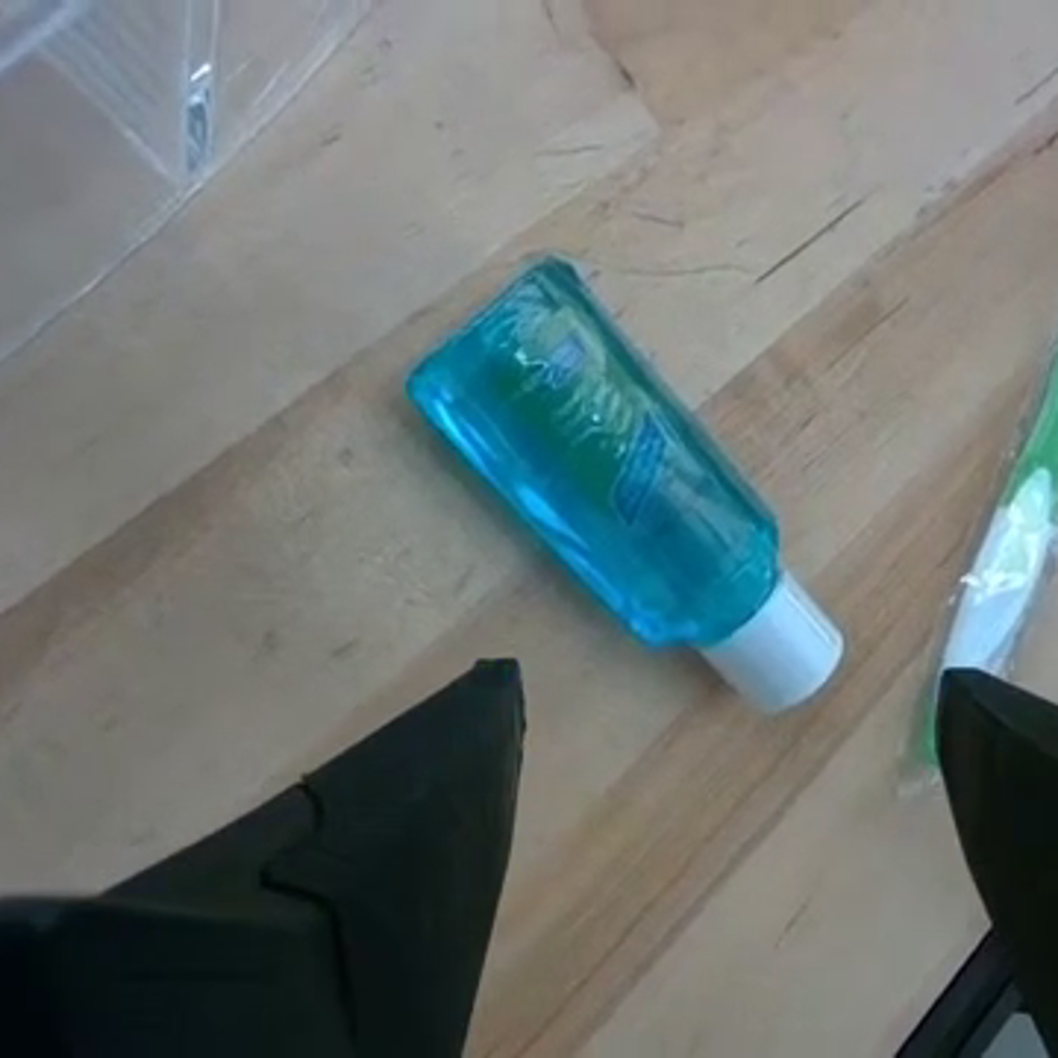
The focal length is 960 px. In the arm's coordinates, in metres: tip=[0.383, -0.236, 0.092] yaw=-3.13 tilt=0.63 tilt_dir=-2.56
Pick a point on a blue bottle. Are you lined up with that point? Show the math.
Blue bottle: at (615, 489)
Where the gripper would land if lowered straight down: (496, 638)
Offset right in the image ~ 0.013 m
Offset up in the image ~ 0.026 m
Image right, in the arm's axes = (cos(yaw), sin(yaw)) = (cos(-3.13), sin(-3.13)) = (-1.000, -0.012)
Image up, in the arm's axes = (-sin(yaw), cos(yaw)) = (0.012, -1.000)
Move = offset right * image right + offset up * image up = 0.013 * (-1.000, -0.012) + 0.026 * (0.012, -1.000) = (-0.013, -0.026) m
Goal = tip + move = (0.383, -0.236) + (-0.013, -0.026) = (0.370, -0.262) m
Distance to move = sqrt((-0.013)**2 + (-0.026)**2) = 0.029 m
Lined up (within 0.02 m)? 0.029 >= 0.02, so no
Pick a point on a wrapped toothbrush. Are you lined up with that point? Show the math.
Wrapped toothbrush: at (1056, 474)
Where the gripper would land if lowered straight down: (496, 638)
Offset right in the image ~ 0.126 m
Offset up in the image ~ 0.031 m
Image right, in the arm's axes = (cos(yaw), sin(yaw)) = (cos(-3.13), sin(-3.13)) = (-1.000, -0.012)
Image up, in the arm's axes = (-sin(yaw), cos(yaw)) = (0.012, -1.000)
Move = offset right * image right + offset up * image up = 0.126 * (-1.000, -0.012) + 0.031 * (0.012, -1.000) = (-0.126, -0.033) m
Goal = tip + move = (0.383, -0.236) + (-0.126, -0.033) = (0.257, -0.269) m
Distance to move = sqrt((-0.126)**2 + (-0.033)**2) = 0.130 m
Lined up (within 0.02 m)? 0.130 >= 0.02, so no
